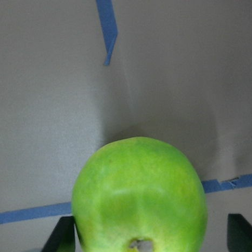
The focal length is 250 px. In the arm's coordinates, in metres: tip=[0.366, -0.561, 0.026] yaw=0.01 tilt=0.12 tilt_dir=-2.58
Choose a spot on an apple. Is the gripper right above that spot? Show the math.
Apple: at (140, 189)
Spot straight below the gripper: (149, 220)
Gap right in the image ≈ -0.003 m
Gap up in the image ≈ 0.034 m
Image right, in the arm's axes = (cos(yaw), sin(yaw)) = (cos(0.01), sin(0.01)) = (1.000, 0.010)
Image up, in the arm's axes = (-sin(yaw), cos(yaw)) = (-0.010, 1.000)
Move = gap right × image right + gap up × image up = -0.003 × (1.000, 0.010) + 0.034 × (-0.010, 1.000) = (-0.003, 0.034) m
New position = tip + move = (0.366, -0.561) + (-0.003, 0.034) = (0.363, -0.527) m
Distance to move = √((-0.003)² + 0.034²) = 0.034 m
Lined up (within 0.02 m)? 0.034 ≥ 0.02, so no
